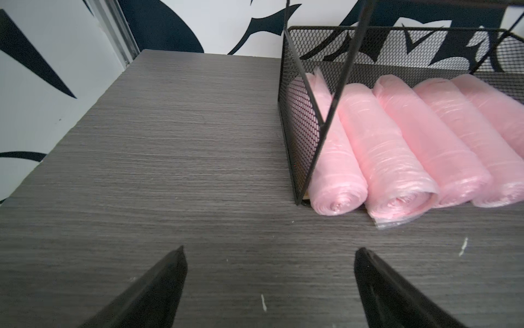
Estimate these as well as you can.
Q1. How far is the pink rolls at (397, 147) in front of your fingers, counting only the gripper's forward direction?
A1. 7.6 cm along the approach axis.

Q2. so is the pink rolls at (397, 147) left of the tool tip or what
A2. No

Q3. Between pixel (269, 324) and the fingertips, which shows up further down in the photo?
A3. In the photo, pixel (269, 324) appears further down.

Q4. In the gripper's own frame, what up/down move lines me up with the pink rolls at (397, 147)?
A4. You'd move 2.7 cm up.

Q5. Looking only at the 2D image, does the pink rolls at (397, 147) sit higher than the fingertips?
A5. Yes.

